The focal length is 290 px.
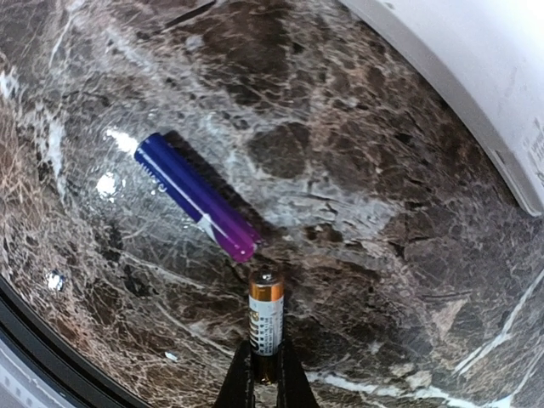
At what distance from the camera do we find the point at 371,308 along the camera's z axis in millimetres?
89

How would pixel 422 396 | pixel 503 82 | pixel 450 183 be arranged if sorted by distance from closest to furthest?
pixel 503 82 < pixel 450 183 < pixel 422 396

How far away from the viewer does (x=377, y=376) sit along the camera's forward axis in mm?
97

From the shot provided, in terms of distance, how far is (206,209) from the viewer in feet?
0.25

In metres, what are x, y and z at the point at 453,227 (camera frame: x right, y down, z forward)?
(0.061, 0.007, 0.080)

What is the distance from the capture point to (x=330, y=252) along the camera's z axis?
85 millimetres

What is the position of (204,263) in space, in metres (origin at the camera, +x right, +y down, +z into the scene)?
(-0.019, 0.019, 0.089)

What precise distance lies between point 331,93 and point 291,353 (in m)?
0.08

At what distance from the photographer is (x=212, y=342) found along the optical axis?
0.10 metres

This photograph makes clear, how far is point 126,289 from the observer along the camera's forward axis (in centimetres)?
9.4

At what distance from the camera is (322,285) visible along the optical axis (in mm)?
88

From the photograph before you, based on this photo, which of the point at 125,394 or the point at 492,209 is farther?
the point at 125,394

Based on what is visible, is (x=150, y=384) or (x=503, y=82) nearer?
(x=503, y=82)

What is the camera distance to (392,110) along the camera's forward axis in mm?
74

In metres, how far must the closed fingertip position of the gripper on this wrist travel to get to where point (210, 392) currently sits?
0.04

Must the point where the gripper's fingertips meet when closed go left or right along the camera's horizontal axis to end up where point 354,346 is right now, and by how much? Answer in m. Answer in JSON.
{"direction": "right", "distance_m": 0.032}

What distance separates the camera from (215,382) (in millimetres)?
103

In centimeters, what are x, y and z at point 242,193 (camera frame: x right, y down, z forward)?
(-0.6, -0.3, 8.3)

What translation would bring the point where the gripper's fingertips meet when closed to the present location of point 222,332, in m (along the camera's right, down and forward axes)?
(-0.015, -0.007, 0.002)

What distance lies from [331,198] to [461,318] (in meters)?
0.07

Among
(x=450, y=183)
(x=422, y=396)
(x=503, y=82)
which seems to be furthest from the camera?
(x=422, y=396)

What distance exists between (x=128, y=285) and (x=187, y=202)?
4.5 centimetres

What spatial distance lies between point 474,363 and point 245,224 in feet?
0.39

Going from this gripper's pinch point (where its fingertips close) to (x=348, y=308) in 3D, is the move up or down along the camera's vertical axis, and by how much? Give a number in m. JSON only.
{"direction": "up", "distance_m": 0.018}

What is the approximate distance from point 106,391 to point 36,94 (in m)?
0.14

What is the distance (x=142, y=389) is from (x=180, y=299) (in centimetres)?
6.2
